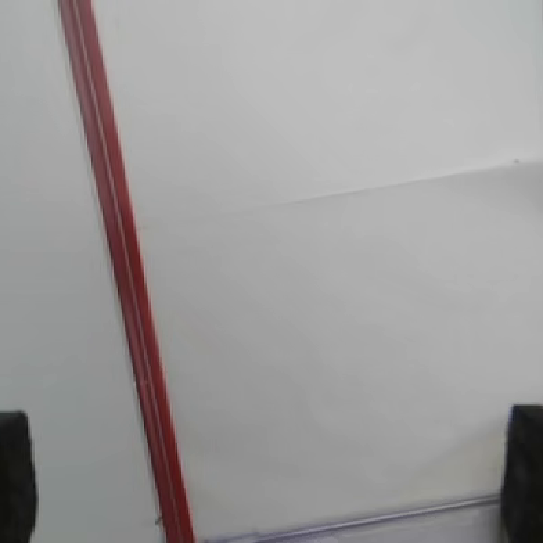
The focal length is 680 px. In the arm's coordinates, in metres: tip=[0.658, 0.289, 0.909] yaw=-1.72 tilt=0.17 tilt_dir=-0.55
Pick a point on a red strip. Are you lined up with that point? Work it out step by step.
Red strip: pixel (81, 35)
Where the gripper would land: (240, 298)
Offset right in the image ~ -0.052 m
Offset up in the image ~ 0.091 m
Image right, in the arm's axes = (cos(yaw), sin(yaw)) = (cos(-1.72), sin(-1.72)) = (-0.149, -0.989)
Image up, in the arm's axes = (-sin(yaw), cos(yaw)) = (0.989, -0.149)
Move = offset right * image right + offset up * image up = -0.052 * (-0.149, -0.989) + 0.091 * (0.989, -0.149) = (0.098, 0.038) m
New position = tip + move = (0.658, 0.289) + (0.098, 0.038) = (0.756, 0.327) m
Distance to move = sqrt(0.098**2 + 0.038**2) = 0.105 m
Lined up (within 0.02 m)? 0.105 >= 0.02, so no
